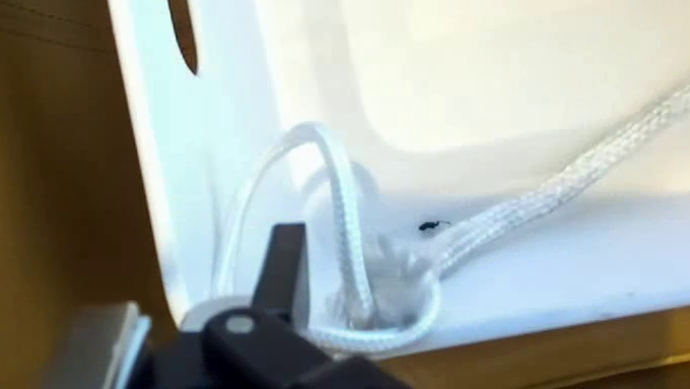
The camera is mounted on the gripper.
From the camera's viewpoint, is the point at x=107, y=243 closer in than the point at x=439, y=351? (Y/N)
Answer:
Y.
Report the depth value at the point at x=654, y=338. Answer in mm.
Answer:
354 mm.
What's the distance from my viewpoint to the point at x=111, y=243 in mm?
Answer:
290 mm.
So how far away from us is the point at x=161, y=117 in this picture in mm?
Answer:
228 mm.
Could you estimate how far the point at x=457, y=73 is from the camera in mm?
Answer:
353 mm.
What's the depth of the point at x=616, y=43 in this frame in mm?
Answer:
343 mm.
